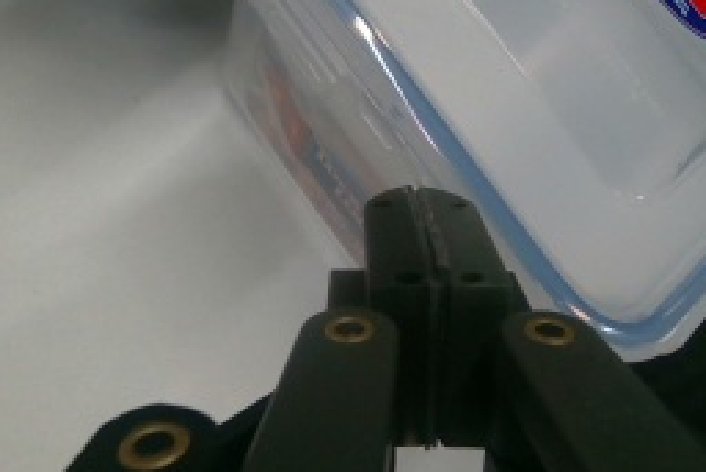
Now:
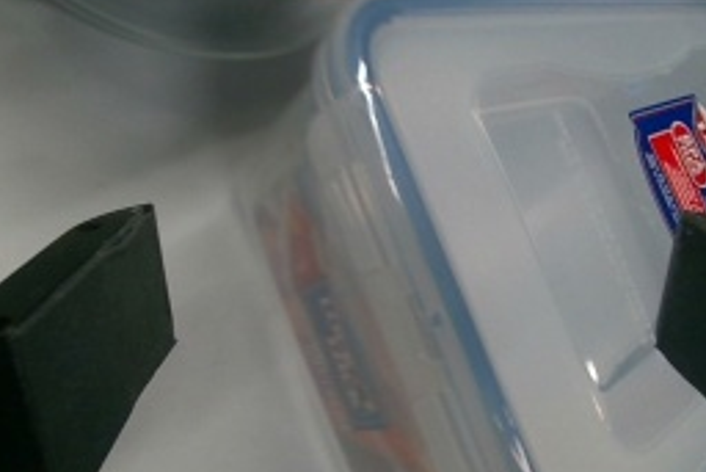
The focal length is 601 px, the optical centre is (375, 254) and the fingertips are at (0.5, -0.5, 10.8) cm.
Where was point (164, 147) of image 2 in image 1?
[158, 61]
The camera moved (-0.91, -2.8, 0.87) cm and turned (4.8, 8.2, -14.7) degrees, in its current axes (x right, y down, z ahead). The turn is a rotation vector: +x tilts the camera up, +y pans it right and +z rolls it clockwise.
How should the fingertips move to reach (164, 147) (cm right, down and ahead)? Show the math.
Same point in image 1: (158, 61)
Lens distortion: small
Without the rotation = (158, 61) rotated by (-4.8, -8.2, 14.7) degrees = (116, 45)
Shift in y = 45 - 147 = -102 px
Pixels from centre = 45 - 254 = -209 px
Depth = (focal length · move down - pixels from centre · move ahead) / shift = (601 · (-2.8) - (-209) · 0.87) / (-102) = (-1682.8 - (-181.83)) / (-102) = -1500.97 / (-102) = 14.7 cm
Right of the camera = (x - centre x) · depth / focal length = (164 - 375) · 14.7 / 601 = -5.2 cm
Down from the camera = (y - centre y) · depth / focal length = (147 - 254) · 14.7 / 601 = -2.6 cm
Offset = (right, down, depth) - fingertips = (-5.2, -2.6, 14.7) - (0.5, -0.5, 10.8) = (-5.7, -2.1, 3.9) cm
Would the fingertips close on that exact spot? no
